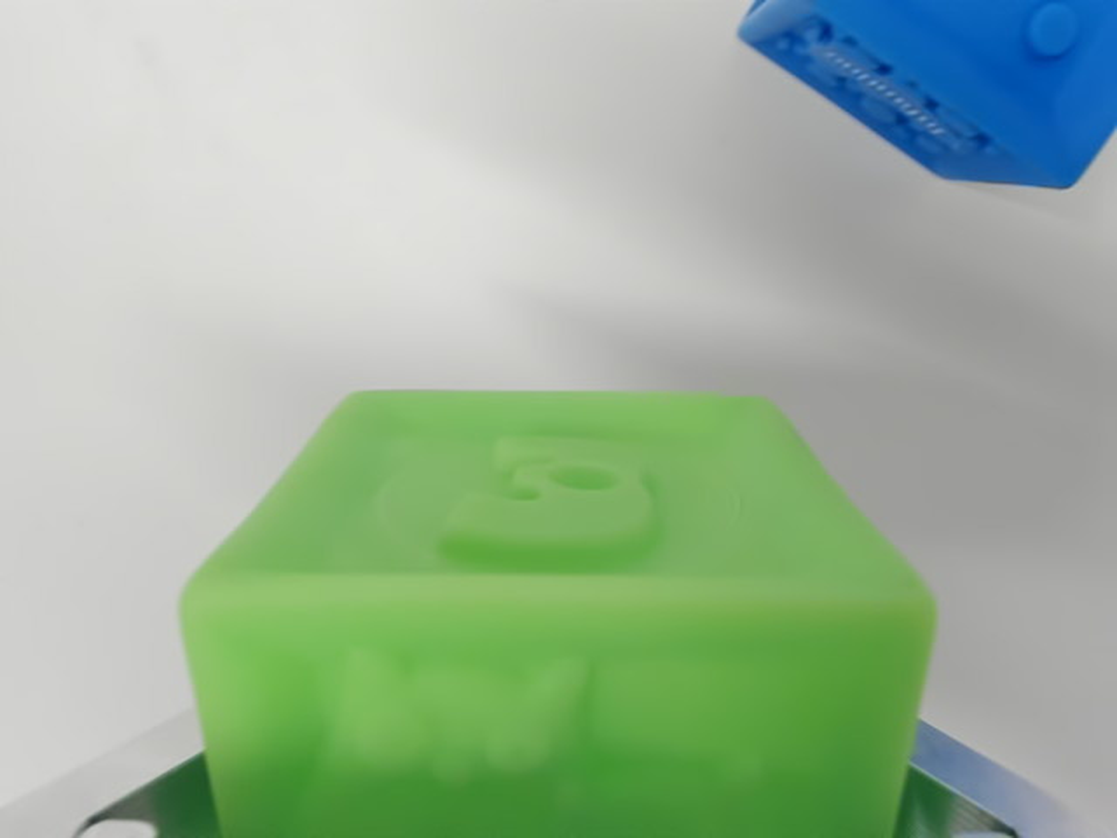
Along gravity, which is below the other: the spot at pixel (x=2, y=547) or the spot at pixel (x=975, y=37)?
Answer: The spot at pixel (x=2, y=547)
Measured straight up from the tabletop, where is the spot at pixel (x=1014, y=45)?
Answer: Around 1.9 in
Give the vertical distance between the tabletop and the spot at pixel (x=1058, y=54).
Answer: Around 1.9 in
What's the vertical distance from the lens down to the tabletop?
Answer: Around 7.5 in
